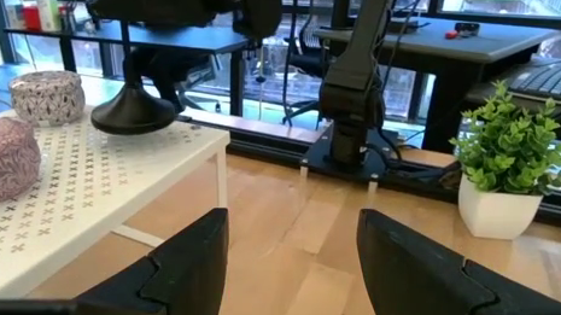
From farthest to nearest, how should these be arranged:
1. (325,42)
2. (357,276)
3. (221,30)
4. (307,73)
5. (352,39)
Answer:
(307,73)
(221,30)
(325,42)
(352,39)
(357,276)

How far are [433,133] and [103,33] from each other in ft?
7.364

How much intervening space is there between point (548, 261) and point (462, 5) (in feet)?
10.014

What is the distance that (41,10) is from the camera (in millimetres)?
2323

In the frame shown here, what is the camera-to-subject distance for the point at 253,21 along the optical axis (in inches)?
10.52

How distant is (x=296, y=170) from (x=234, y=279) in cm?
27.2

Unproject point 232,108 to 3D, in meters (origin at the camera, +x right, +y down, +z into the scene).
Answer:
(-0.309, -0.313, 2.463)

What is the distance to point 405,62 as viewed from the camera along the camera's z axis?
958 mm

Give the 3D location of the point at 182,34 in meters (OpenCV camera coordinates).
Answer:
(-0.615, -0.772, 2.411)

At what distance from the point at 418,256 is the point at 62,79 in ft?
1.235

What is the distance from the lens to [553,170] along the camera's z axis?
45.3 cm

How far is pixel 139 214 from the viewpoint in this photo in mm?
509

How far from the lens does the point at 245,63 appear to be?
2395 millimetres

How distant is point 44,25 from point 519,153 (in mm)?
2717

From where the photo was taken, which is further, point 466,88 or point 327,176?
point 466,88

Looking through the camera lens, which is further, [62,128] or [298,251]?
[298,251]

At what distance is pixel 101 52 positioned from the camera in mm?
3953

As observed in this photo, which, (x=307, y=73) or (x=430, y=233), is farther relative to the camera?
(x=307, y=73)

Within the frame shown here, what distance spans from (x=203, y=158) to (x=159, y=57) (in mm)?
2672

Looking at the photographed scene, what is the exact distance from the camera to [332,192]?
589 millimetres

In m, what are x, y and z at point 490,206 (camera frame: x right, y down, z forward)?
(0.248, 0.059, 0.478)

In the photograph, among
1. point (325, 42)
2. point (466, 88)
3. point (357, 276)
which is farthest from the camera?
point (325, 42)

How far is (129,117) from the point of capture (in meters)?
0.294
